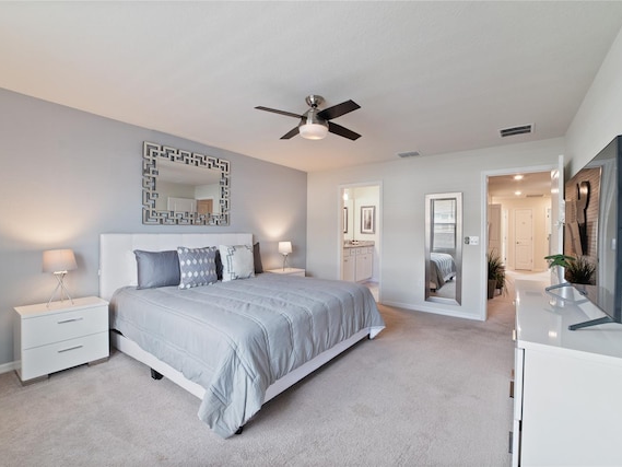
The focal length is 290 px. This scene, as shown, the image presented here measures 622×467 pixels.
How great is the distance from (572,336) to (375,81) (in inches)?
83.0

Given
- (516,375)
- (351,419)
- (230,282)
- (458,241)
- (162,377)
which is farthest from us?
(458,241)

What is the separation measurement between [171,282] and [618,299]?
350 cm

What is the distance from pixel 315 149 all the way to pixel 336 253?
2.15 m

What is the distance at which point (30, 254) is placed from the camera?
2.78 meters

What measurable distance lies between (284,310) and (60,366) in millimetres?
2067

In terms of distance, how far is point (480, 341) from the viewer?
3.40 m

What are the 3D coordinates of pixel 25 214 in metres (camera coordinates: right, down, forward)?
(-2.69, -0.18, 2.76)

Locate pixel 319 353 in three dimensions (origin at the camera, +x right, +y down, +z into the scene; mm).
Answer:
(78, 1060, 2552)

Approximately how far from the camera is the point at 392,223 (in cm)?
504

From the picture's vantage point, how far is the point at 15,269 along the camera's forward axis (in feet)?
8.88

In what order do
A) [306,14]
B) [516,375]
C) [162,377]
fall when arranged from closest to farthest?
[516,375] < [306,14] < [162,377]

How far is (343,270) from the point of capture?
6.04 meters

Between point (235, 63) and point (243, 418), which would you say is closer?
point (243, 418)

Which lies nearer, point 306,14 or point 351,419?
point 306,14

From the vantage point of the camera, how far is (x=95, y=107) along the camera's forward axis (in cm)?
298

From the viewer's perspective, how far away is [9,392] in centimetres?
232

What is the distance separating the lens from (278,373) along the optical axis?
6.84 feet

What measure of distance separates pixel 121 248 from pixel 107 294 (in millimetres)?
511

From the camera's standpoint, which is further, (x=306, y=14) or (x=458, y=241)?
(x=458, y=241)

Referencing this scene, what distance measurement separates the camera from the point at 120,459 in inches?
65.0

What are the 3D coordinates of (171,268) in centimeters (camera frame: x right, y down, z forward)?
(-158, 39, 328)

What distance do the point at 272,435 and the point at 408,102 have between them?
2921 mm
